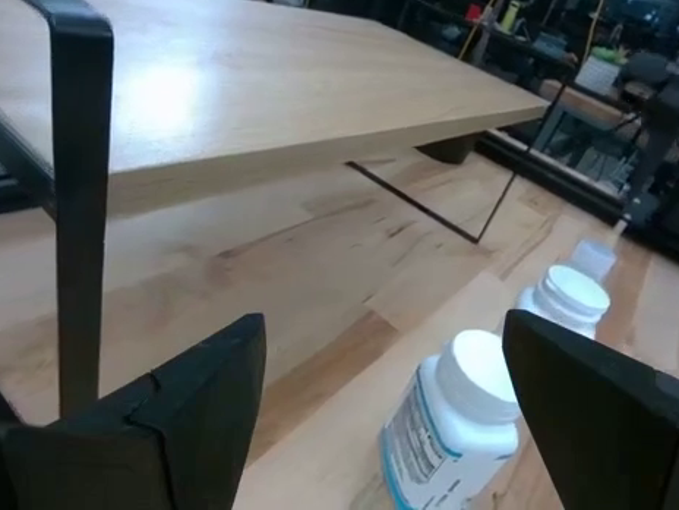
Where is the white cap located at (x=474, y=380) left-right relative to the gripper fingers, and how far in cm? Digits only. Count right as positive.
4.2

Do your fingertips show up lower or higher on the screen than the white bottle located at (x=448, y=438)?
higher

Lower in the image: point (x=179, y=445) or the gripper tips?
point (x=179, y=445)

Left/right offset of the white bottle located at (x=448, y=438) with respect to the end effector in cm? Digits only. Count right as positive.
3.4

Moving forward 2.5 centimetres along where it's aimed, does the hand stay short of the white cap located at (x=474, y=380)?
yep

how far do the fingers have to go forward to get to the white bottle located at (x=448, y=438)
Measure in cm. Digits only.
5.9

